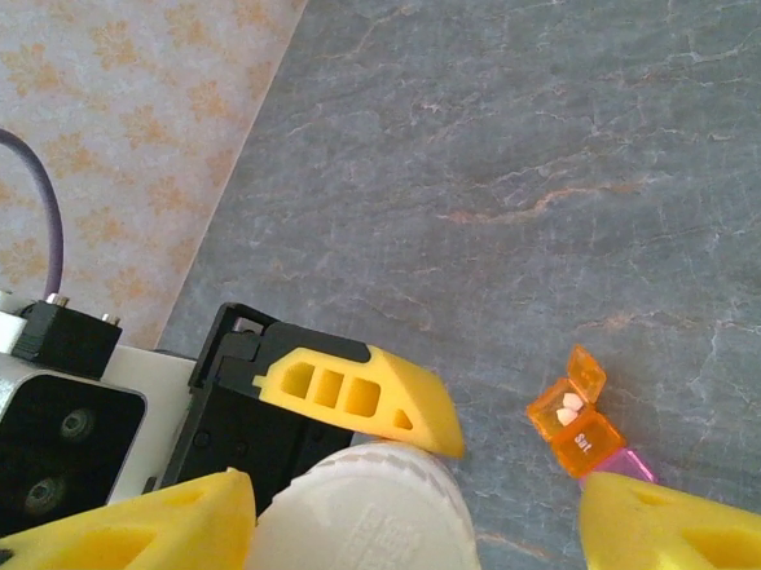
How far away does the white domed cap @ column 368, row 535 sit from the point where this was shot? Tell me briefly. It's 85 millimetres away.
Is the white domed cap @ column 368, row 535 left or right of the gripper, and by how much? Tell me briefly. 8 millimetres to the left or so.
